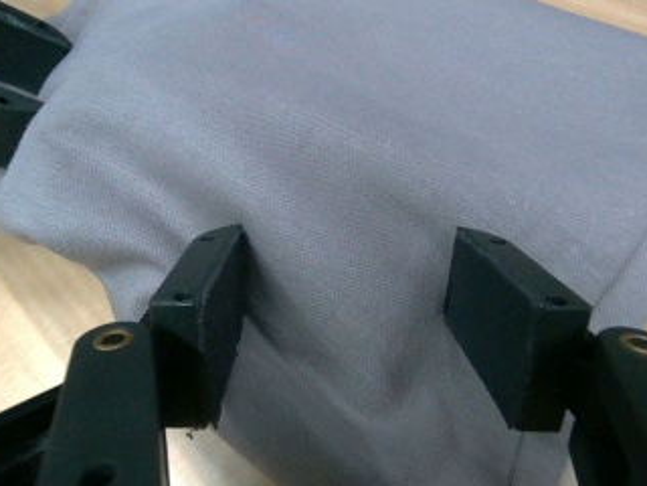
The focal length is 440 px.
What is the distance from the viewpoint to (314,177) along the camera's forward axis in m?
0.10

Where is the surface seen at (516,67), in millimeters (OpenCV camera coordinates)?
(65, -60, 152)

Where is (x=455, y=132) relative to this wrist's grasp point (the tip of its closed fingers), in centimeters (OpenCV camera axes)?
(3.3, -3.7, 1.1)

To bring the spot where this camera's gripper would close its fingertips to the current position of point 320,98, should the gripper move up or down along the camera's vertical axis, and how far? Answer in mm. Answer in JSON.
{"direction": "up", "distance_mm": 45}

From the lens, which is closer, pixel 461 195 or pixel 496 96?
pixel 461 195

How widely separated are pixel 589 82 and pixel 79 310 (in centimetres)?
17.7

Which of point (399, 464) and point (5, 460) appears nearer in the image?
point (5, 460)

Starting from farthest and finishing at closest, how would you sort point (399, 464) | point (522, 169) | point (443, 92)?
1. point (443, 92)
2. point (522, 169)
3. point (399, 464)

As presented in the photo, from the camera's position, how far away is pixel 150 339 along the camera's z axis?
0.213 feet

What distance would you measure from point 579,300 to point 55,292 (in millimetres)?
137

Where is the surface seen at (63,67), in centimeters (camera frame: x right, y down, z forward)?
(-9.4, -6.3, 15.4)

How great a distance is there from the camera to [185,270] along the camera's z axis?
0.08 m

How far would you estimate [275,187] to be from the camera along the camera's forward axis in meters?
0.10

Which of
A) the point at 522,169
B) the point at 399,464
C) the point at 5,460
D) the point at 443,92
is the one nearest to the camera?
the point at 5,460

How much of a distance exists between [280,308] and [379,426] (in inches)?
1.27

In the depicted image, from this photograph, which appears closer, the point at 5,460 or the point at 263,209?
the point at 5,460

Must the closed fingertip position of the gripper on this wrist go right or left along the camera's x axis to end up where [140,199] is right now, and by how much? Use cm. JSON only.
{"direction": "left", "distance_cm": 4.8}

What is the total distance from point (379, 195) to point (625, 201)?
0.06 meters

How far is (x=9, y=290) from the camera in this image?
132 millimetres

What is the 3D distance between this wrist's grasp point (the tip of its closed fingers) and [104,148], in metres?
0.07

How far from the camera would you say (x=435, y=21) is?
165 millimetres

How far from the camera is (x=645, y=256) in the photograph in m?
0.10

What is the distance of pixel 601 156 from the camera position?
4.84 inches

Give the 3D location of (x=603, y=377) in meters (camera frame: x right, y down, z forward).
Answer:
(0.039, 0.019, 0.063)

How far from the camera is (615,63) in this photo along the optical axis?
0.15 meters

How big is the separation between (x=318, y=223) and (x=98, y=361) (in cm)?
5.5
